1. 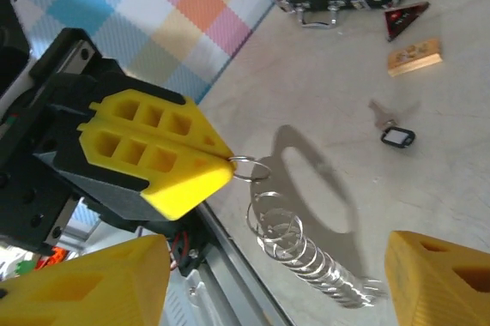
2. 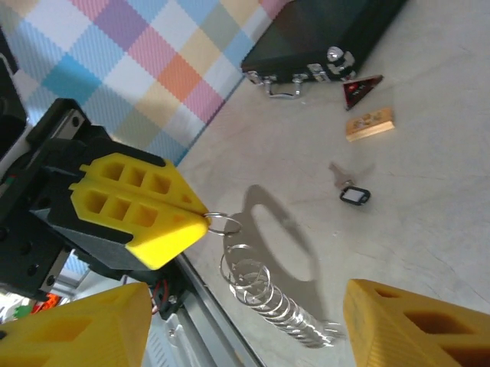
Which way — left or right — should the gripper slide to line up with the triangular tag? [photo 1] right
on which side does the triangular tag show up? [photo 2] right
